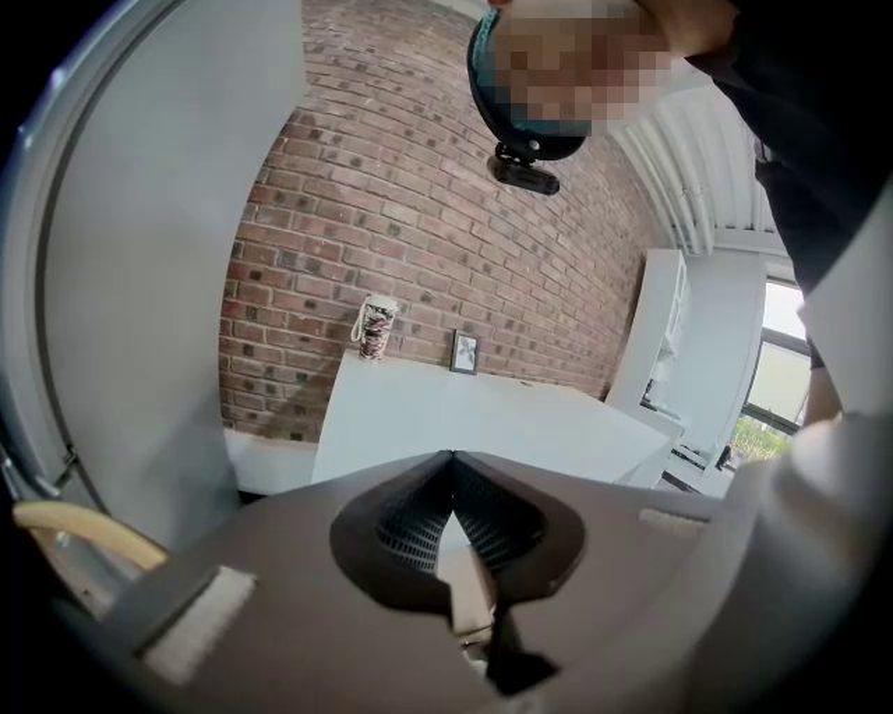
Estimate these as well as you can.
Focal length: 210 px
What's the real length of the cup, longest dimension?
6.8 inches
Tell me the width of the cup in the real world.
3.7 inches
